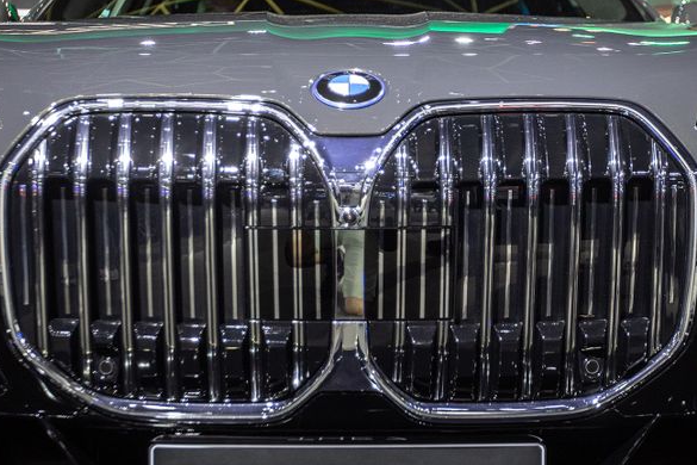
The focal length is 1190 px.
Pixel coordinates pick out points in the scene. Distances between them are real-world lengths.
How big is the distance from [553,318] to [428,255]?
222 mm

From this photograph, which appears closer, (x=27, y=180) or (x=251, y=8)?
(x=27, y=180)

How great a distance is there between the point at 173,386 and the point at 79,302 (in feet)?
0.64

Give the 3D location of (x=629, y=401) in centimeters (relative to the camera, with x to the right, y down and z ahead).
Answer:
(43, 26, 185)

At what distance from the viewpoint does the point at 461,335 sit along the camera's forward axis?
1835 millimetres

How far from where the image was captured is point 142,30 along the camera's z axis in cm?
213

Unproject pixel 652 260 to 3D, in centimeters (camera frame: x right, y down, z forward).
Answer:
(47, 4, 186)

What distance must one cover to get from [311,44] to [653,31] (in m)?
0.69

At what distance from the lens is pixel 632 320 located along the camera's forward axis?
186cm

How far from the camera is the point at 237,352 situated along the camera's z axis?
183 cm

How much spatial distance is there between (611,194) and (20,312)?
3.06 ft

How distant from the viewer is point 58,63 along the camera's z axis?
1946 mm

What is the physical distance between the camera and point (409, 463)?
72.2 inches

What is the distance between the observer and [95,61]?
1945 millimetres

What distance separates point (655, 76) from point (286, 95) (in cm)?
60

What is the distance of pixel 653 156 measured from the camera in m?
1.86

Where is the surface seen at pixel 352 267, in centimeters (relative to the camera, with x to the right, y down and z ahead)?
(1, 5, 182)

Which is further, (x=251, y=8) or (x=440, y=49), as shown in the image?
(x=251, y=8)

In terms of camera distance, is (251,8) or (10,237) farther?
(251,8)

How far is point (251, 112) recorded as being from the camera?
1851mm

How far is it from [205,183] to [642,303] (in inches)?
27.8
